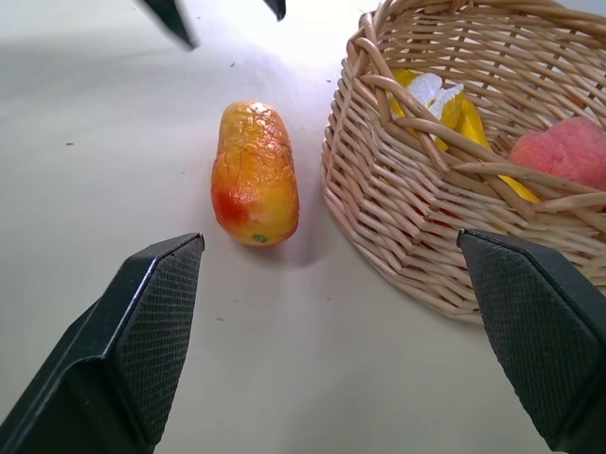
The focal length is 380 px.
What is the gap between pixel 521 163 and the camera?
0.745 ft

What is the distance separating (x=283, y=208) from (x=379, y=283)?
6.9 cm

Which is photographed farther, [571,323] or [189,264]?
[189,264]

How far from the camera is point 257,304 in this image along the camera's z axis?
190 millimetres

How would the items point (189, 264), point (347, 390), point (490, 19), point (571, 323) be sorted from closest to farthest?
point (571, 323) → point (189, 264) → point (347, 390) → point (490, 19)

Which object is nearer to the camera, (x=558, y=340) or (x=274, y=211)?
(x=558, y=340)

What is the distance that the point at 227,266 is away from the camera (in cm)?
20.3

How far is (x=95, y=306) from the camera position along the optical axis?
63mm

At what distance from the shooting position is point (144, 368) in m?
0.064

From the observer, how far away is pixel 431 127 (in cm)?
14.1

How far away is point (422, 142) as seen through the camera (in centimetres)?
14.7

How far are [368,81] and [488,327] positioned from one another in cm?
11.7

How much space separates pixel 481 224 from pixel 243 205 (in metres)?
0.109

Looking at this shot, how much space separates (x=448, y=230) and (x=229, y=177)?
110 millimetres

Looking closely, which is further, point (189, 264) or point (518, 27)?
point (518, 27)

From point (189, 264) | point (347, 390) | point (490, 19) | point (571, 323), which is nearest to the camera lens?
point (571, 323)

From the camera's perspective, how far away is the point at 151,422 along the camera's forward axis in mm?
66

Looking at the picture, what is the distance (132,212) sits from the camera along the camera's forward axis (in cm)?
21.6

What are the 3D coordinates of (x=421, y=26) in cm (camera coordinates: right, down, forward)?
(8.0, -13.1, 24.4)

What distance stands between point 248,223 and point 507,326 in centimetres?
13.2

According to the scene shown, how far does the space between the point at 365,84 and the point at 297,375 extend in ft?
0.444

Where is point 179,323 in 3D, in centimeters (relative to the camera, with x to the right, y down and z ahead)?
(-2.6, 2.1, 8.1)

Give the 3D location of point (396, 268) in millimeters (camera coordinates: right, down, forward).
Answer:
(51, 22, 196)
